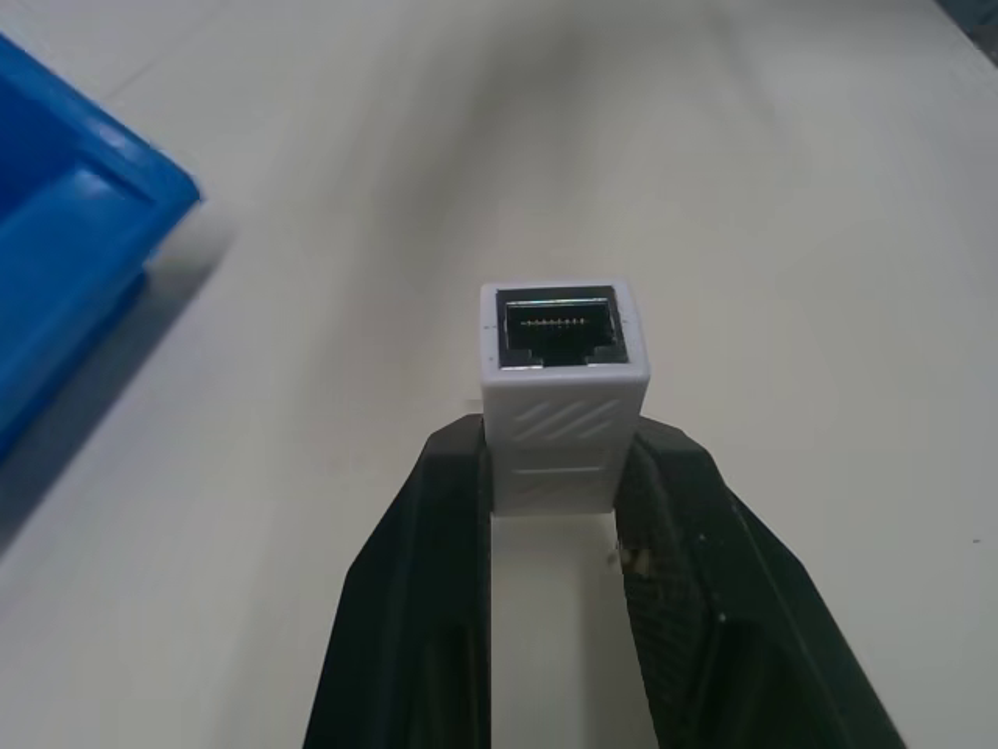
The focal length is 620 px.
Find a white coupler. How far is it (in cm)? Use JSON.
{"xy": [559, 390], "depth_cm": 7.7}
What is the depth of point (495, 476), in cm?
9.1
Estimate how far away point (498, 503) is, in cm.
9.5
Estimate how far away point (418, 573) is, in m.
0.064
